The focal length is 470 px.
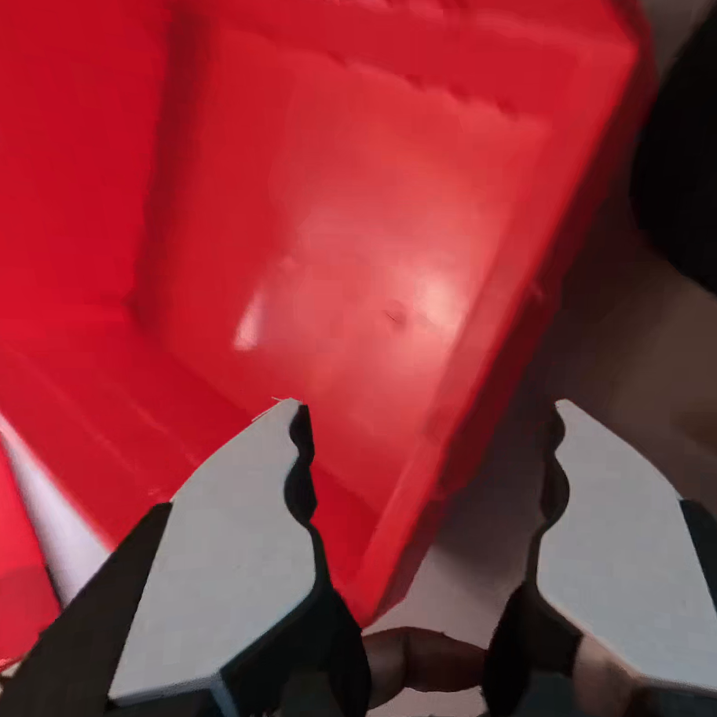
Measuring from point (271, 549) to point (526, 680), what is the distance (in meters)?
0.10

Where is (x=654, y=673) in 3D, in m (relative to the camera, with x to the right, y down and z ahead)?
(0.038, 0.041, 0.049)

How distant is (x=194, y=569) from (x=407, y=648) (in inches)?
3.00

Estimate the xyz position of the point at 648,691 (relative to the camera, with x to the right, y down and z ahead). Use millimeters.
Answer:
(37, 43, 48)

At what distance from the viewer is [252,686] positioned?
0.06 m

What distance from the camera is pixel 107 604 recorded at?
2.81 inches

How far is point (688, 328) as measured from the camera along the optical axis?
0.15 m

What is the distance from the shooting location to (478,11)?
0.14 metres

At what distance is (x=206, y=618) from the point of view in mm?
66

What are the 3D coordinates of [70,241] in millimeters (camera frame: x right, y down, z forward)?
(-166, -62, 325)

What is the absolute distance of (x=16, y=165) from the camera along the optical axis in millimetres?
297

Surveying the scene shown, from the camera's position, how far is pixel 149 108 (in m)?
0.33

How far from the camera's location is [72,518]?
46.7cm

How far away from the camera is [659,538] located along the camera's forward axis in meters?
0.07
